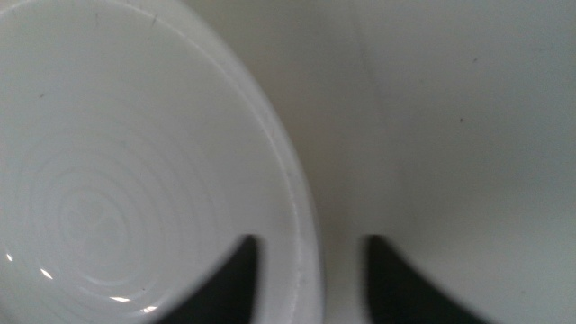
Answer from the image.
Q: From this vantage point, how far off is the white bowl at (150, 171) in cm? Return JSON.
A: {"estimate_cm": 13.7}
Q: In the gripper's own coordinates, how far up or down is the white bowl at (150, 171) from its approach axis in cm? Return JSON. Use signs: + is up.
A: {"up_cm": 2.2}
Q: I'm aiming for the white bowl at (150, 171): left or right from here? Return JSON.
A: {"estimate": "left"}
